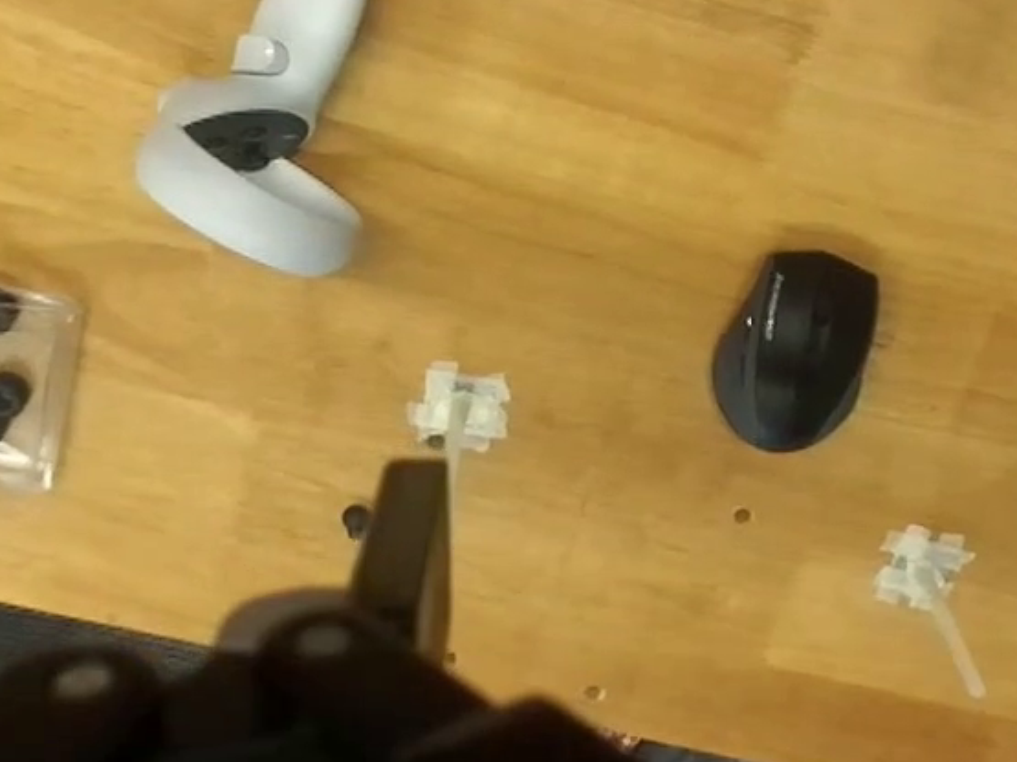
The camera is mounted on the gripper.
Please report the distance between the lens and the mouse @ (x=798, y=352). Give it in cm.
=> 61.3 centimeters
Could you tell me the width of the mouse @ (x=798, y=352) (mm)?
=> 68 millimeters
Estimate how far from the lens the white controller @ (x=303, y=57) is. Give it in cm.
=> 54.5 centimeters
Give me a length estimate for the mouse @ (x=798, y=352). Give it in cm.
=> 10.0 centimeters
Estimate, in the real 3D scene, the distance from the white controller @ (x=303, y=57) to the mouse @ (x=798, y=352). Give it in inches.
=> 10.0 inches
